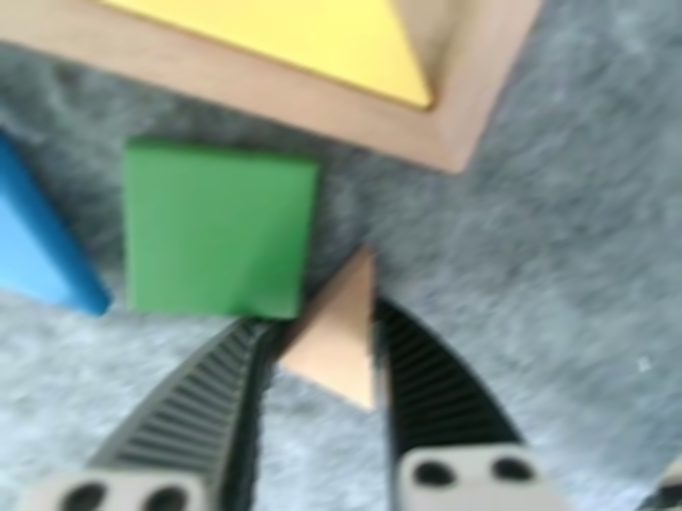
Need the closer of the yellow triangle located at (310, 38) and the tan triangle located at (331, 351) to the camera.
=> The yellow triangle
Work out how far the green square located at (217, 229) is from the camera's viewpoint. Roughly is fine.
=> 10 centimetres
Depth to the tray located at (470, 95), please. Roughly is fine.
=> 9 centimetres
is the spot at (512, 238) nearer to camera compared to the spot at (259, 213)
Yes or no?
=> No
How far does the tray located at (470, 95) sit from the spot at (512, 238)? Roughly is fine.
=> 4 centimetres
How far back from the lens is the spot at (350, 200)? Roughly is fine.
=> 11 centimetres
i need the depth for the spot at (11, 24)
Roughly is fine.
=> 8 centimetres
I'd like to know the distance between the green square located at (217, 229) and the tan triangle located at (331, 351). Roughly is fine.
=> 4 centimetres
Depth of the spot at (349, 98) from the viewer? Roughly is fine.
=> 9 centimetres
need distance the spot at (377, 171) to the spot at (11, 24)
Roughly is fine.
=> 7 centimetres
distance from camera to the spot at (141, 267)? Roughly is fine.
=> 10 centimetres
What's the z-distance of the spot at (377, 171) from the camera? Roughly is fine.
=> 11 centimetres
